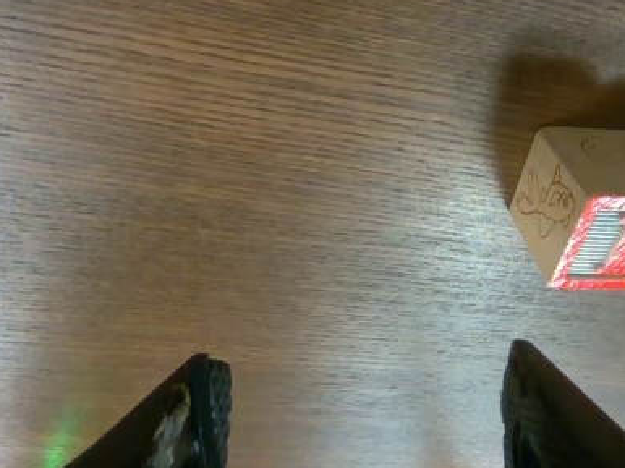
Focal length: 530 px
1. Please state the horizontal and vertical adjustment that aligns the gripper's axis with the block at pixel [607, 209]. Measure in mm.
59 to the right / 18 up
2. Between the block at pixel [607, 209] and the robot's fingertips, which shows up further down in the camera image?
the robot's fingertips
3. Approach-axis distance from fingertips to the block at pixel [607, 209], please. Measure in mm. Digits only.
32
